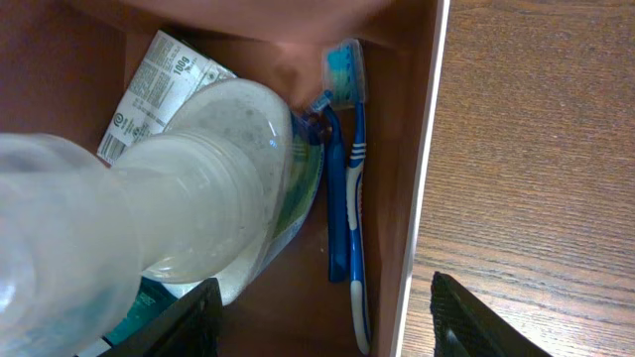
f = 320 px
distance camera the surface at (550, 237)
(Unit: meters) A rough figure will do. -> approx. 0.19 meters
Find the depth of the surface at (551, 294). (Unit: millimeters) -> approx. 187 millimeters
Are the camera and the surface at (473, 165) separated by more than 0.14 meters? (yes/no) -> yes
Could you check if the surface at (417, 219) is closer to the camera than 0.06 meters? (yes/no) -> no
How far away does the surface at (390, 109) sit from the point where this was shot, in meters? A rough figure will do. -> approx. 0.19 meters
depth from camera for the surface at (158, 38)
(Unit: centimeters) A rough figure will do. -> approx. 18 centimeters
